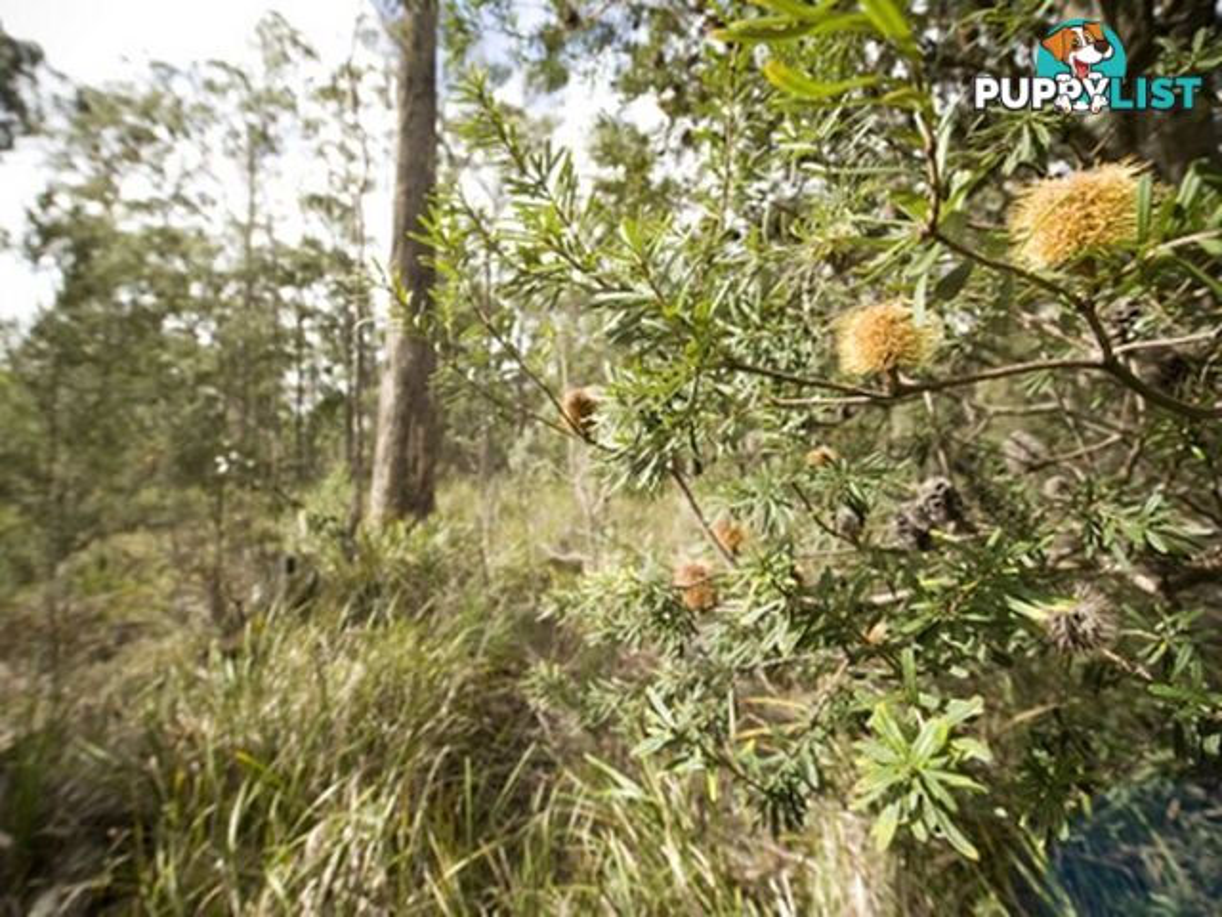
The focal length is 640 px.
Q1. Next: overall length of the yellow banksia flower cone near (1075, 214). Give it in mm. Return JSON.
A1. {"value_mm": 77}

